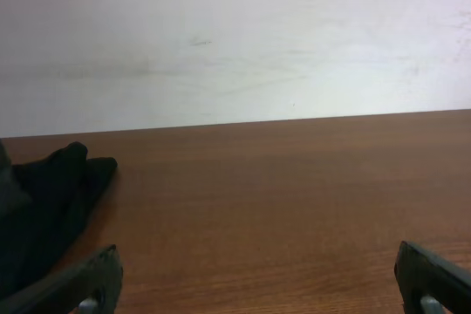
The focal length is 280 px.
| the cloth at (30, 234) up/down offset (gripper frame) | 12cm down |
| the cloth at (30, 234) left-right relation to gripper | left |
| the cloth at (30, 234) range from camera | 28cm |
